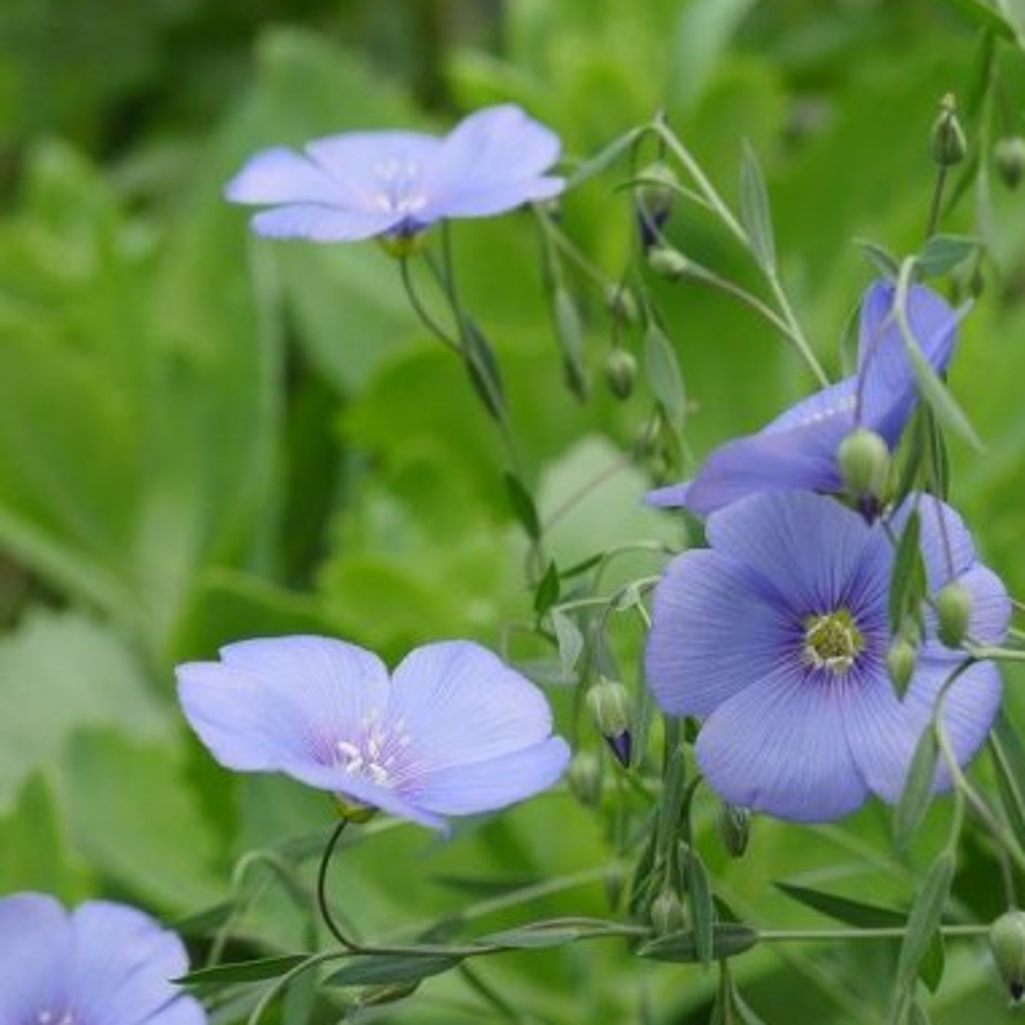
What distance separates the dark green leaf @ (394, 967) from the narrow green leaf @ (924, 921) in cm?
approximately 4.9 centimeters

what length is the narrow green leaf @ (924, 921)
Report lengths in cm.
approximately 1.2 centimeters

What's the biggest dimension of the blue flax flower @ (377, 725) in cm?
approximately 3.4 centimeters

Width across the dark green leaf @ (394, 967), please. Report lengths in cm.
approximately 0.3 centimeters

distance camera the narrow green leaf @ (924, 921)
Report lengths in cm.
approximately 31.8 centimeters

